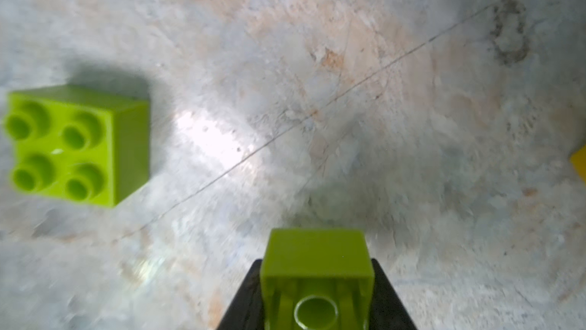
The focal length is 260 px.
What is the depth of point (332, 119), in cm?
9.5
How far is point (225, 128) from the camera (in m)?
0.10
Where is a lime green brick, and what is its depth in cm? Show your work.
Position in the image: (316, 276)
Edge pixels: (262, 293), (372, 293)
Size in the image = 372 - 262 = 110 px
Actual size: about 3.3 cm
Depth = focal length * actual size / size in the image = 260 * 3.3 / 110 = 7.8 cm
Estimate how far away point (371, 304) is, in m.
0.07
